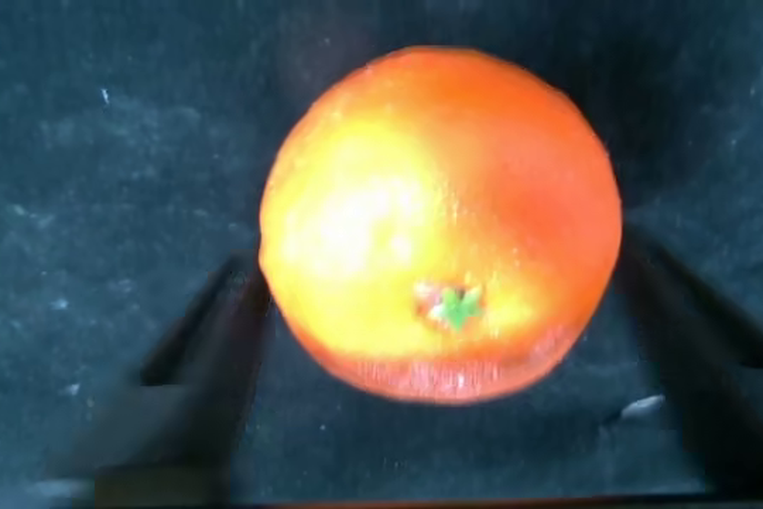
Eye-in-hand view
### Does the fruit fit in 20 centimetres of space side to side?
yes

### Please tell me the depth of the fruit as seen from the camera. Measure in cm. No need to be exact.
7 centimetres

